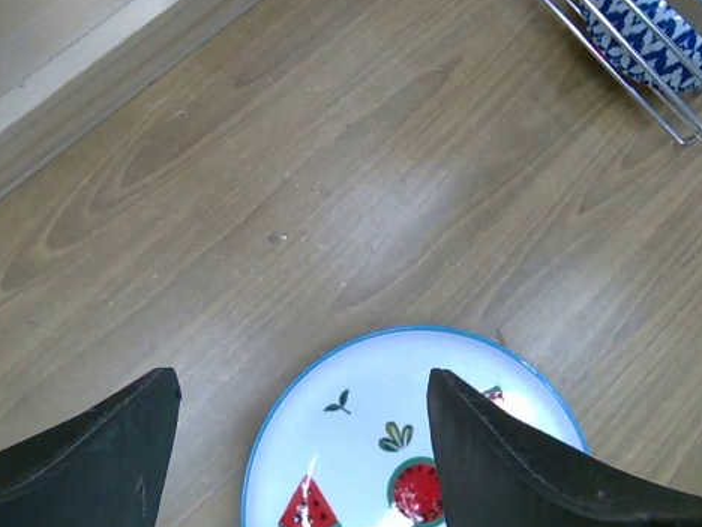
| depth reading for pixel (0, 515) | 6.6cm |
| depth reading for pixel (132, 206) | 35.8cm |
| depth reading for pixel (201, 395) | 33.9cm |
| depth reading for pixel (639, 464) | 36.6cm |
| depth reading for pixel (266, 156) | 37.6cm |
